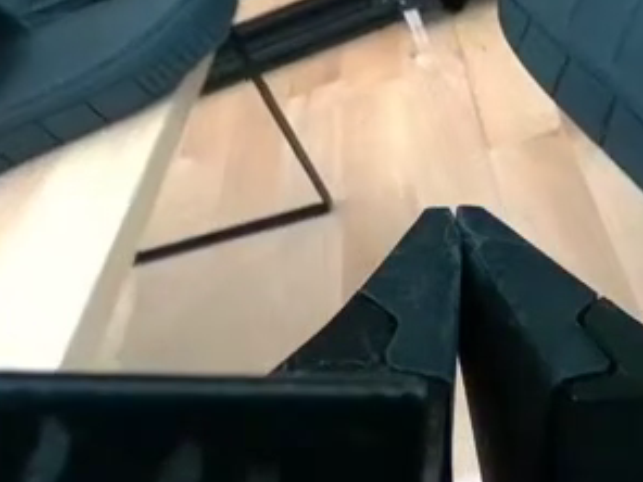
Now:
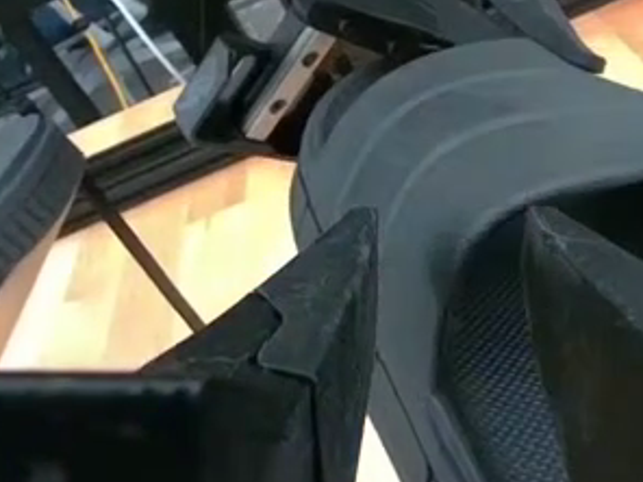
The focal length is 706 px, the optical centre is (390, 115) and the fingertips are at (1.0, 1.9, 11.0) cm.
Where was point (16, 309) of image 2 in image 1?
[183, 118]
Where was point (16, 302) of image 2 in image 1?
[183, 111]
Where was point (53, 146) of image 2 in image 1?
out of view
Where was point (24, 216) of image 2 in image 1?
[198, 32]
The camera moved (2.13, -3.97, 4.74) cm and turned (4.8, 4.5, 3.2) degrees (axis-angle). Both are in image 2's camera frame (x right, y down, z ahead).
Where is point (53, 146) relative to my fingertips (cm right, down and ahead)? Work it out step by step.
Same point in image 1: out of view, so can't triangulate
Depth ≈ 25.6 cm
Right of the camera = (x - centre x) · depth / focal length = (53 - 390) · 25.6 / 706 = -12.2 cm
Down from the camera = (y - centre y) · depth / focal length = (146 - 115) · 25.6 / 706 = 1.1 cm
From the fingertips = (right, down, depth) - fingertips = (-12.2, 1.1, 25.6) - (1.0, 1.9, 11.0) = (-13.2, -0.8, 14.6) cm
Would closing now pinch that exact spot? no
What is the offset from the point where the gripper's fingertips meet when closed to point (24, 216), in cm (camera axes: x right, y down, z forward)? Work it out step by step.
Same point in image 1: (198, 32)
Lens distortion: small
Without the rotation = (198, 32) rotated by (-4.8, -4.5, -3.2) degrees = (136, 103)
Parallax in y = 103 - 216 = -113 px
Pixels from centre = 103 - 115 = -12 px
Depth = (focal length · move down - pixels from centre · move ahead) / parallax = (706 · (-3.97) - (-12) · 4.74) / (-113) = (-2802.82 - (-56.88)) / (-113) = -2745.94 / (-113) = 24.3 cm
Right of the camera ≈ -12.8 cm
Down from the camera ≈ 3.5 cm
From the fingertips = (right, down, depth) - fingertips = (-12.8, 3.5, 24.3) - (1.0, 1.9, 11.0) = (-13.8, 1.6, 13.3) cm
Would closing now pinch that exact spot? no
